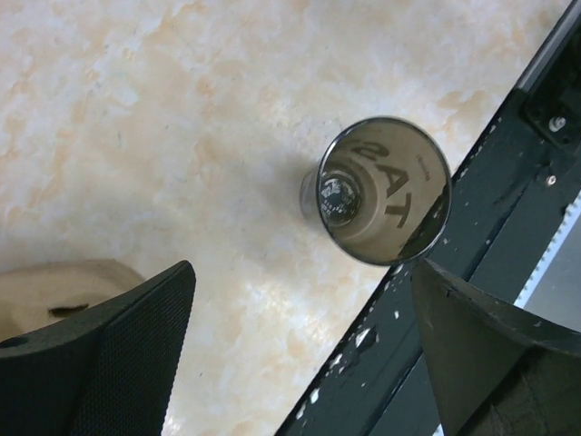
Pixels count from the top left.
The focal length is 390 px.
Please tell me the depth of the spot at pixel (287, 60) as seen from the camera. 31.3 centimetres
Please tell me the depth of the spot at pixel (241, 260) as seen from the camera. 30.5 centimetres
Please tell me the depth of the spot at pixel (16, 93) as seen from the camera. 27.1 centimetres
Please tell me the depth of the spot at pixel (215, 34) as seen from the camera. 30.1 centimetres
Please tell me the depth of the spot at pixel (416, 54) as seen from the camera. 33.9 centimetres
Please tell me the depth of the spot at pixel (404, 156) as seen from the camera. 26.5 centimetres
